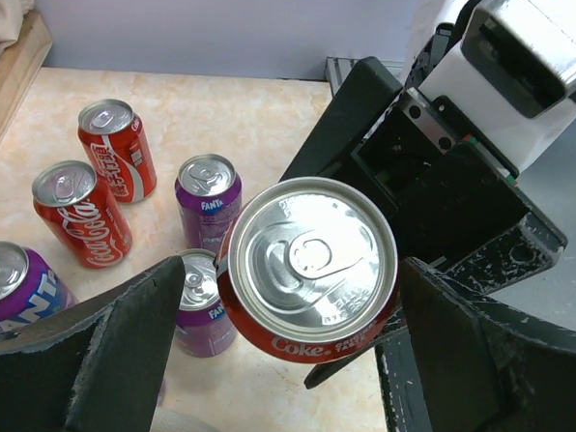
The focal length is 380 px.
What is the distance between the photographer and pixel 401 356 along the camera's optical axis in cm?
38.7

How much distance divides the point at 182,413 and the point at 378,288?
0.982 ft

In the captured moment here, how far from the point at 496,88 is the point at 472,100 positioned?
0.013m

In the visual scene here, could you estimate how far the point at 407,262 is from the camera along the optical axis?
138 mm

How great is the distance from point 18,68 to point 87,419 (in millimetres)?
631

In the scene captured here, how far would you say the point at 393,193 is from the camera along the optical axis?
0.197 m

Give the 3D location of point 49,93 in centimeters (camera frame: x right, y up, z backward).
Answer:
(-36.1, 18.6, -56.8)

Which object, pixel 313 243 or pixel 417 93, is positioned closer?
pixel 313 243

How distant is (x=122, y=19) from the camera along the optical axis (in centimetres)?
61.1

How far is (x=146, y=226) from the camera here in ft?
1.473

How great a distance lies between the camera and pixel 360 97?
16.4 cm

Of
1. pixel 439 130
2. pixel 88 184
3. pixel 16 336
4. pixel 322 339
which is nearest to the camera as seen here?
pixel 16 336

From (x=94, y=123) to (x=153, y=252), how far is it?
0.151 metres

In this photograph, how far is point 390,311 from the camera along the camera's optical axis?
0.120 metres

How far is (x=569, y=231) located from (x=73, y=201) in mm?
591

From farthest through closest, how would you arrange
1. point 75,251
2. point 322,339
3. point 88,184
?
1. point 75,251
2. point 88,184
3. point 322,339

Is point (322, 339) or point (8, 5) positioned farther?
point (8, 5)

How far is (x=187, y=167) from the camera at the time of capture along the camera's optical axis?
360mm

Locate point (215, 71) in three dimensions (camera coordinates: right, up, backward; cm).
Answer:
(-13.4, 26.6, -69.3)

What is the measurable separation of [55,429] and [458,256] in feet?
0.546

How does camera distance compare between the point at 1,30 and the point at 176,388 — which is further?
the point at 1,30

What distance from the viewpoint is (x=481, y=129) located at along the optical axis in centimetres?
16.3

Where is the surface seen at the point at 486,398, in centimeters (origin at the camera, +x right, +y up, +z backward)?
(4.3, -4.0, -8.1)
